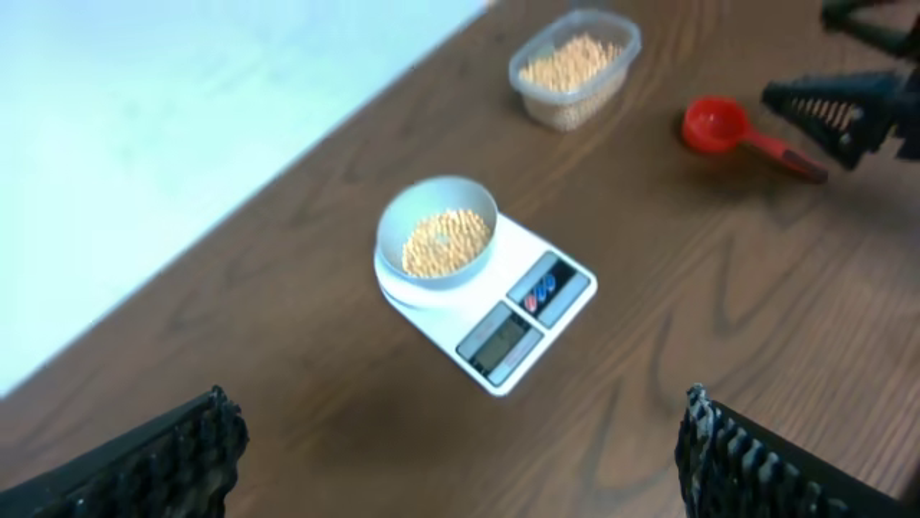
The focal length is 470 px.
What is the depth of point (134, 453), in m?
0.069
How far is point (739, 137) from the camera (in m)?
0.509
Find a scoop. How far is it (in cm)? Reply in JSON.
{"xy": [716, 128], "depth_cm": 53.4}
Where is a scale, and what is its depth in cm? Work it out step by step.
Location: (496, 318)
Opposite edges: (429, 337), (526, 229)
Span in pixels = sqrt((526 - 429)**2 + (337 - 229)**2) = 145 px
True span ~ 15.3 cm
Distance = focal length * true span / span in pixels = 470 * 15.3 / 145 = 49.6 cm
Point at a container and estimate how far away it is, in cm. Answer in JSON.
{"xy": [561, 108], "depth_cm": 55.4}
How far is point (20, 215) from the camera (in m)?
0.482
